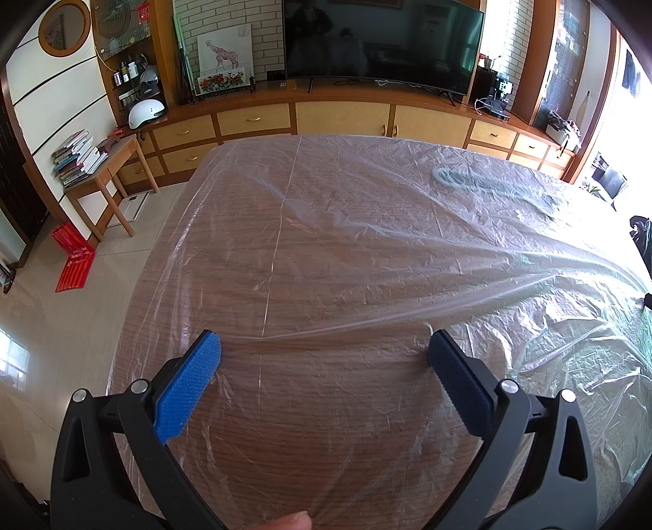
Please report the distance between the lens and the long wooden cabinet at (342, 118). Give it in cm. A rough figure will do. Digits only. 126
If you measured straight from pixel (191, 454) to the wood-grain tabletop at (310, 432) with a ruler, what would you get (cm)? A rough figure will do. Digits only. 6
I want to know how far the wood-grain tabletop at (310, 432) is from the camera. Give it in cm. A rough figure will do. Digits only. 9
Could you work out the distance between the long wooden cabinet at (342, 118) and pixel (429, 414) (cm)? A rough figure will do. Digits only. 149
